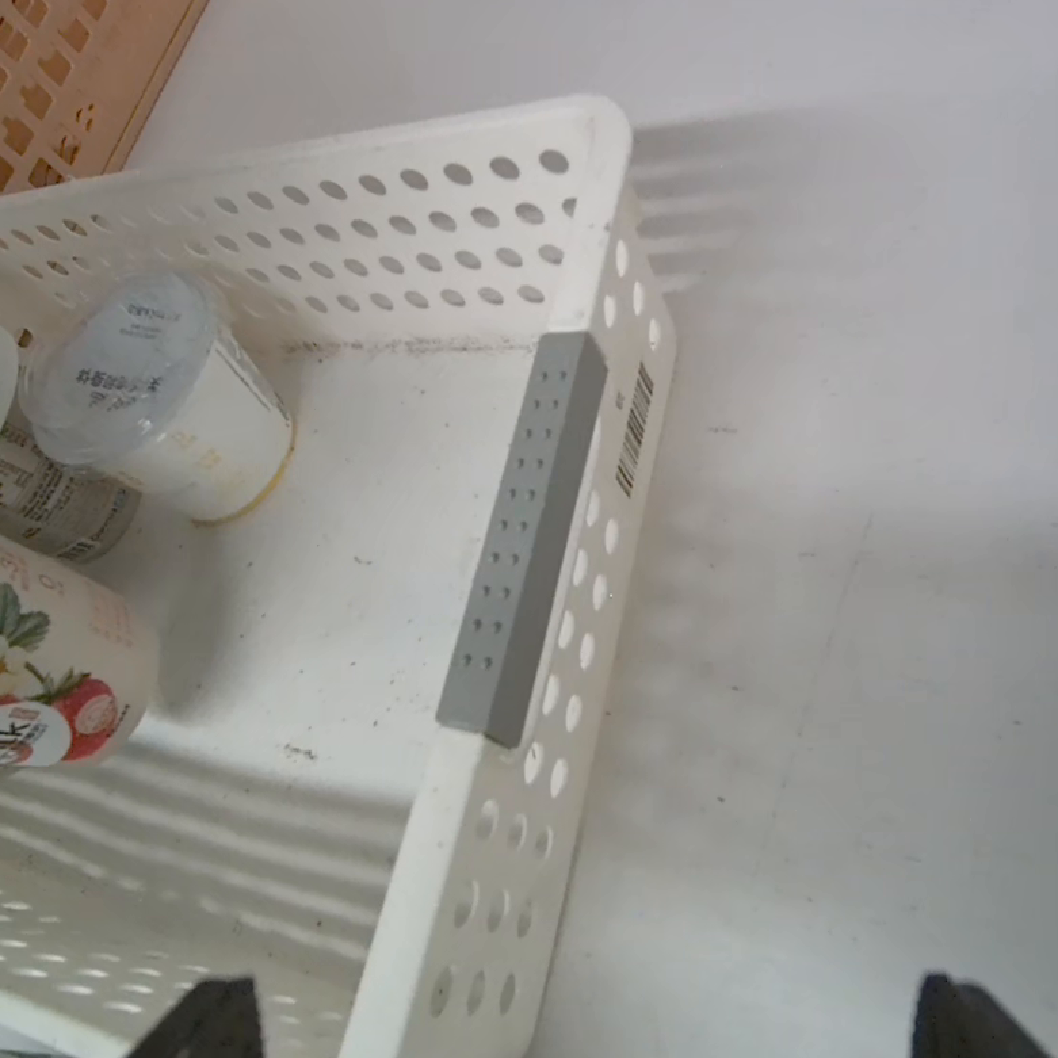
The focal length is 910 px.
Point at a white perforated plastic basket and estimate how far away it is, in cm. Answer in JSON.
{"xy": [309, 841], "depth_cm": 26.1}
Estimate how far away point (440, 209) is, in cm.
27.1
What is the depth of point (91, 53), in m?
0.464
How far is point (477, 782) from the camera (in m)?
0.167
